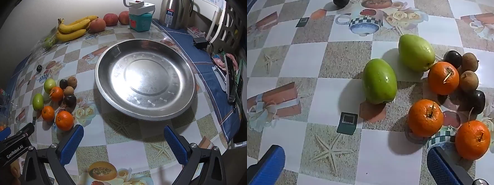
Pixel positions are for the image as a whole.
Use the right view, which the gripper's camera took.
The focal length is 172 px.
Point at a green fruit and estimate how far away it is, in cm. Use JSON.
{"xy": [379, 81], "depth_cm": 16.9}
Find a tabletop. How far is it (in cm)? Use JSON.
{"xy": [324, 73], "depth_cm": 22.7}
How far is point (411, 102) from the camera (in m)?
0.189
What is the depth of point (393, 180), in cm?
15.9
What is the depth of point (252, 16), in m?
0.331
